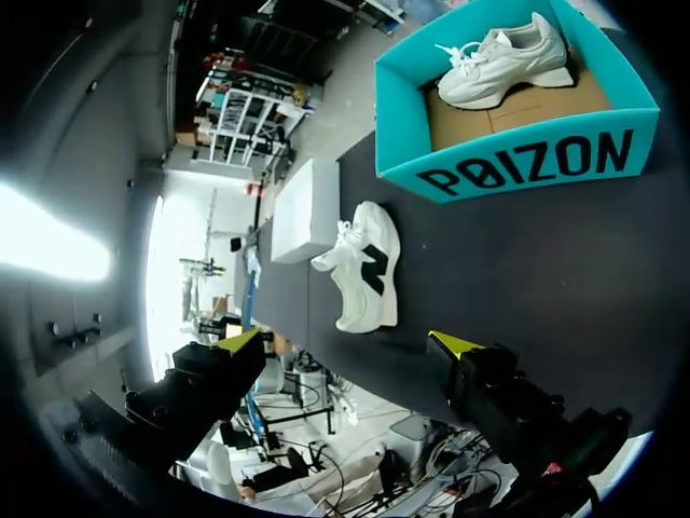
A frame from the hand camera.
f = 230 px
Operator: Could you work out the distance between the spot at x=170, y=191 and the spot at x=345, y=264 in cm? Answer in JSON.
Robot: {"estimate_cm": 516.6}
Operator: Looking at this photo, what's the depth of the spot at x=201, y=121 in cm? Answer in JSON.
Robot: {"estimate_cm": 304.2}
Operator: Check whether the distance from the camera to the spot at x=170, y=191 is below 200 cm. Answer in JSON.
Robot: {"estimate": false}
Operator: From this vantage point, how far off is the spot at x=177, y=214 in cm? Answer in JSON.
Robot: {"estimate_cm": 377.0}
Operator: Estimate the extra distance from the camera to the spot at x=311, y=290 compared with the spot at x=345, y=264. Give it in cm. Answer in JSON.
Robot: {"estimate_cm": 33.8}
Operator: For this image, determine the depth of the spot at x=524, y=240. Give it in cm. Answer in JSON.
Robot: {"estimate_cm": 26.3}
